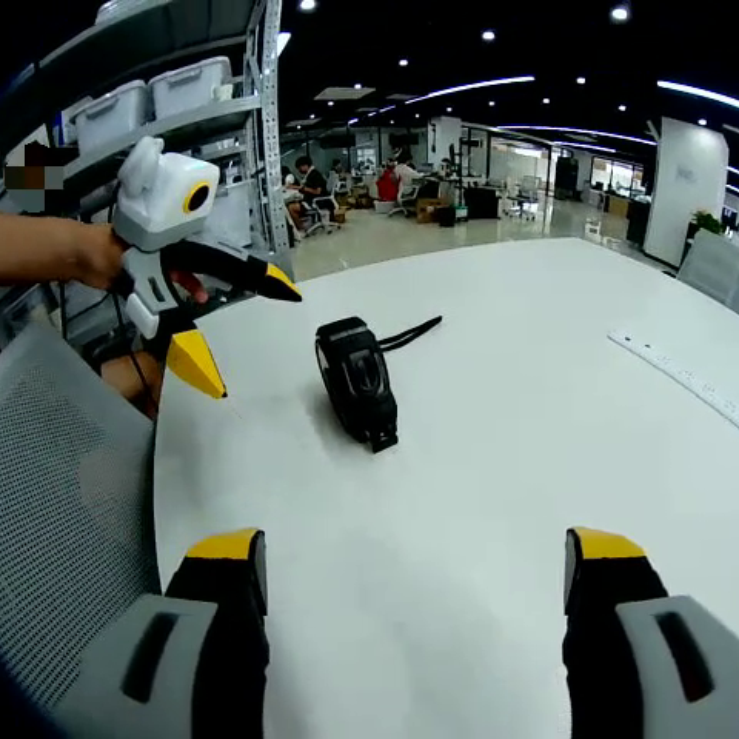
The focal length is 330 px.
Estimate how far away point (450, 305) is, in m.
0.479
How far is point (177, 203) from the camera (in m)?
0.158
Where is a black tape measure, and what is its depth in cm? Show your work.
Position in the image: (348, 350)
Opposite edges: (378, 342), (378, 450)
Size in pixels = 450 - 342 = 108 px
Actual size: about 8.6 cm
Distance = focal length * actual size / size in pixels = 330 * 8.6 / 108 = 26.3 cm
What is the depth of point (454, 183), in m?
4.354
